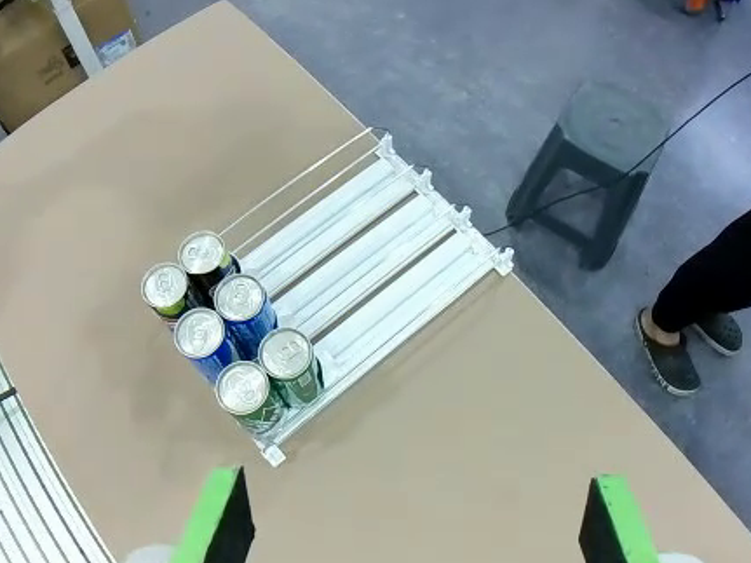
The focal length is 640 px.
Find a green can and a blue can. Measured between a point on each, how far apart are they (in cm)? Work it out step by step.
Green can: at (286, 356), depth ≈ 59.2 cm
Blue can: at (243, 304), depth ≈ 61.0 cm
Gap across the image ≈ 6.8 cm
Depth gap = 61.0 − 59.2 = 1.8 cm
Total distance = √(gap across the image² + depth gap²) = √(6.8² + 1.8²) = 7.0 cm
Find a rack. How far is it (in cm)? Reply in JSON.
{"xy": [359, 269], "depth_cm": 77.7}
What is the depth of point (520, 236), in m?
1.809
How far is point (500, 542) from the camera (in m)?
0.666
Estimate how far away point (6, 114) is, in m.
1.735
